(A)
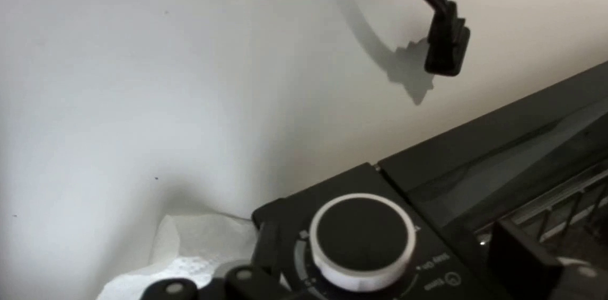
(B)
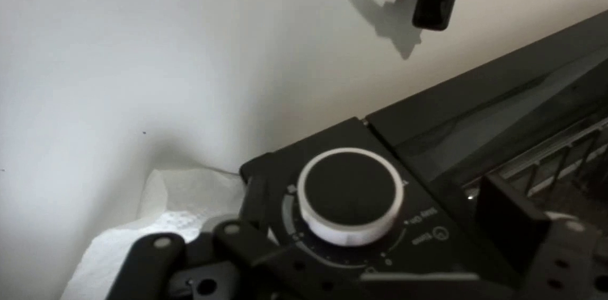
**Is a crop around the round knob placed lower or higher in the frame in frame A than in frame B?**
lower

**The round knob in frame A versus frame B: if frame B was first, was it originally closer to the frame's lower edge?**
no

